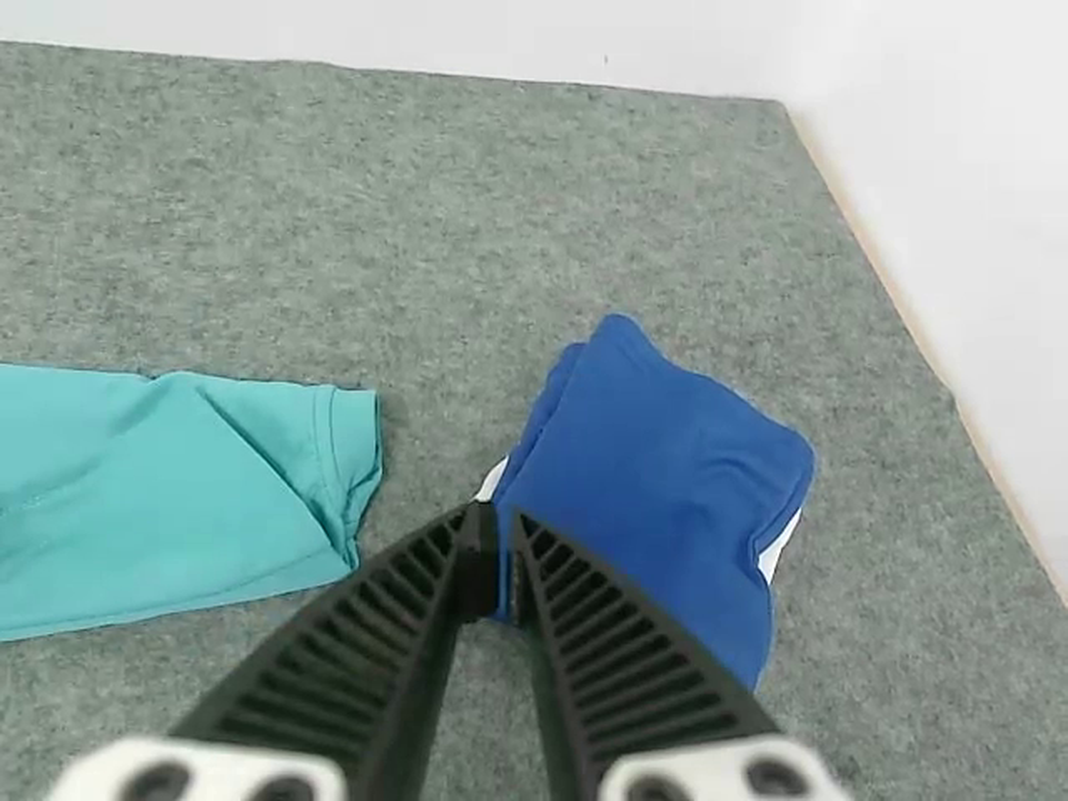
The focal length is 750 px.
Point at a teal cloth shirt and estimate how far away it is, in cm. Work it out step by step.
Position in the image: (176, 491)
Edge pixels: (191, 374), (191, 608)
Size in pixels = 608 - 374 = 234 px
True size: about 10.6 cm
Distance = focal length * true size / size in pixels = 750 * 10.6 / 234 = 34.0 cm
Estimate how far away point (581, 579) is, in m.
0.11
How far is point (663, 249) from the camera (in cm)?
51.9
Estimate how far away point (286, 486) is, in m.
0.34
